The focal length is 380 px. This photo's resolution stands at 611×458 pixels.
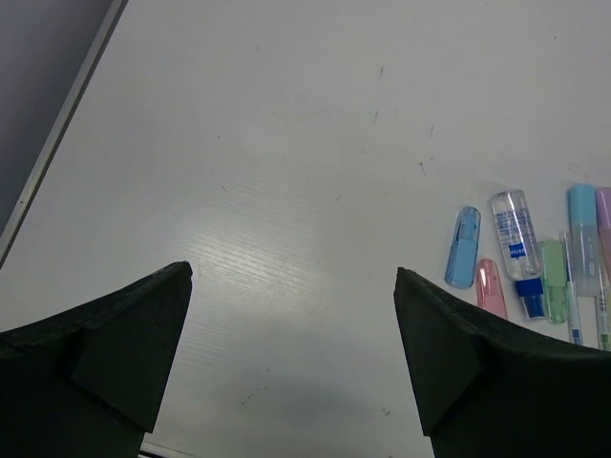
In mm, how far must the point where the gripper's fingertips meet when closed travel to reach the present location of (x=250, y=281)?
223

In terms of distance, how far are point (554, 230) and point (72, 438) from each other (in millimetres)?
450

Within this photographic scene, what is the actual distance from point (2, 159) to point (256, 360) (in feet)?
1.063

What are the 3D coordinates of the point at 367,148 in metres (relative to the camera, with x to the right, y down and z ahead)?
(0.066, -0.090, 0.399)

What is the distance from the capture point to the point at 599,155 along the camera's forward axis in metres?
0.417

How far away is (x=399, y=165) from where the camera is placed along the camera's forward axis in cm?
39.8

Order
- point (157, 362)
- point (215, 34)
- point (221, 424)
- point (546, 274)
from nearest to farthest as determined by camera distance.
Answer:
1. point (157, 362)
2. point (221, 424)
3. point (546, 274)
4. point (215, 34)

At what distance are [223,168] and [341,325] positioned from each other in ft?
0.646

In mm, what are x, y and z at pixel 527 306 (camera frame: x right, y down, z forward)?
(217, 73, 363)

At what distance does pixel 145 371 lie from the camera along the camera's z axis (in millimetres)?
110

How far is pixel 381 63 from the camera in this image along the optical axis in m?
0.420

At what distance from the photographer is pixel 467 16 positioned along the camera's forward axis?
0.441m

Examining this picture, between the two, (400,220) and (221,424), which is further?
(400,220)

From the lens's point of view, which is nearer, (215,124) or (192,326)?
(192,326)

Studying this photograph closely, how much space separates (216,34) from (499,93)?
12.85 inches

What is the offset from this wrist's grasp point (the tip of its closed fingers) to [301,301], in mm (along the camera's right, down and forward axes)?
(2, 51, 215)

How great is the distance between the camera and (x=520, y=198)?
1.227 ft

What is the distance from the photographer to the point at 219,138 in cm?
39.0

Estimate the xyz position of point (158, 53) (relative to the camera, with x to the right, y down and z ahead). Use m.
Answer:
(-0.160, -0.194, 0.404)

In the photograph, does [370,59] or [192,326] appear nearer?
[192,326]

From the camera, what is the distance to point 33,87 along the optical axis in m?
0.386

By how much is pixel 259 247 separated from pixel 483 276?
0.226 meters

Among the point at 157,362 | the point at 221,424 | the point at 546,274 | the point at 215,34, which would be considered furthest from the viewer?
the point at 215,34

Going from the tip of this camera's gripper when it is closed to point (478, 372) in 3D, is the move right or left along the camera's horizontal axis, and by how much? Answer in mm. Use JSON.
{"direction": "right", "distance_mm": 41}

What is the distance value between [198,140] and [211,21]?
0.472ft

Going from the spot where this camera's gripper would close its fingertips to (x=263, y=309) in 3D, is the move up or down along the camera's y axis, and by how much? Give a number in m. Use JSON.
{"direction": "down", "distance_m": 0.057}

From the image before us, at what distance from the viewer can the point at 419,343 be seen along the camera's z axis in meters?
0.115
